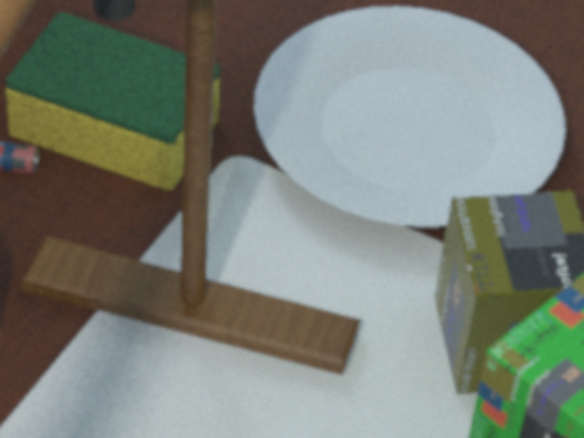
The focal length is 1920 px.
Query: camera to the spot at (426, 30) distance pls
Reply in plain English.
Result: The estimated depth of the spot at (426, 30) from the camera is 42.4 inches.
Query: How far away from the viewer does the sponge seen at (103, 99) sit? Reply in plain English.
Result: The distance between the camera and the sponge seen at (103, 99) comes out to 38.8 inches.
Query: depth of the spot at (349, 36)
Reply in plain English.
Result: The estimated depth of the spot at (349, 36) from the camera is 42.1 inches.
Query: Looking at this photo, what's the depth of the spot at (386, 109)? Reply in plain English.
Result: The distance from the camera to the spot at (386, 109) is 41.1 inches.
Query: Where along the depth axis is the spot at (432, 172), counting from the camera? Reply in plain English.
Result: In camera coordinates, the spot at (432, 172) has a depth of 40.0 inches.
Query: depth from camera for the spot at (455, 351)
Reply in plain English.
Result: The range from the camera to the spot at (455, 351) is 36.1 inches.
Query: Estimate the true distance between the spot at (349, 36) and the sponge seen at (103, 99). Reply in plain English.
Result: distance from the spot at (349, 36) to the sponge seen at (103, 99) is roughly 6.1 inches
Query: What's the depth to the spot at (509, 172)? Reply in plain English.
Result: Seen from the camera, the spot at (509, 172) lies at a depth of 39.7 inches.
